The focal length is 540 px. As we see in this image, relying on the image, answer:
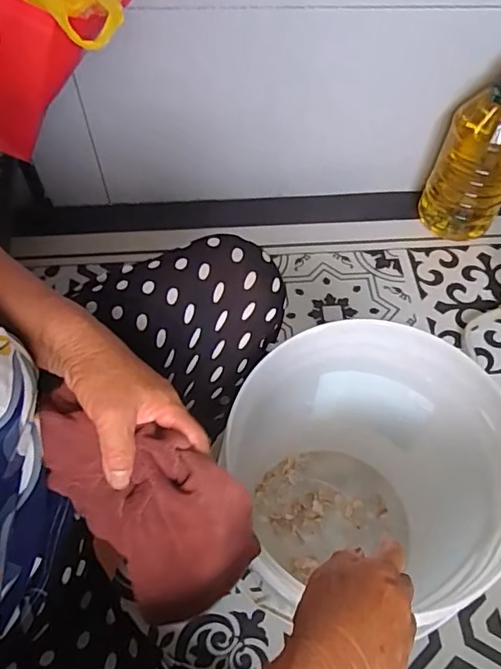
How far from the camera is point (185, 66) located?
0.956m

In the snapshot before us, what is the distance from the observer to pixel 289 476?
0.847m

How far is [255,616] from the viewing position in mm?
745

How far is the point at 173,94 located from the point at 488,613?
1.010 metres

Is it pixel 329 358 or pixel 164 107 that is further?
pixel 164 107

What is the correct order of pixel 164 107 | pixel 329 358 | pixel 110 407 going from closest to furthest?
pixel 110 407
pixel 329 358
pixel 164 107

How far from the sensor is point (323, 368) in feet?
2.170

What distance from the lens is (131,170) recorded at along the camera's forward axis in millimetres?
1127

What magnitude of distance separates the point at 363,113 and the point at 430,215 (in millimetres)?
255

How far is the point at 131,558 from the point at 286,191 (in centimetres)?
95.6

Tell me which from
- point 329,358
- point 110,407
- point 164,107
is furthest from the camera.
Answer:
point 164,107

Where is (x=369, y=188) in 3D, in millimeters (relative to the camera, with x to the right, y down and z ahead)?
(268, -319, 1199)

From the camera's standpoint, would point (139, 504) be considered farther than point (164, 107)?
No

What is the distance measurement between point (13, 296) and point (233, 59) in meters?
0.719

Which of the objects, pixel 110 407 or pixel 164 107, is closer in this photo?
pixel 110 407

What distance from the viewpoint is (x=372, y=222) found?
1.159 metres

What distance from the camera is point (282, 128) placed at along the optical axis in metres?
1.089

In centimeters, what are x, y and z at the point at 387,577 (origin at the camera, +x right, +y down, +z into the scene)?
(9.2, 16.3, 34.6)

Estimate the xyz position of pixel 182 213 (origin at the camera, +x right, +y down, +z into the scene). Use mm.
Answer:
(-143, -255, 1175)

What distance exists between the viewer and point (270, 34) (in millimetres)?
906

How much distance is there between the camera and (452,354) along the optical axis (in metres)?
0.570

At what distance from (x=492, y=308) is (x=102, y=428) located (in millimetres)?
883

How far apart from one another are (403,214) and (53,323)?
3.103 ft
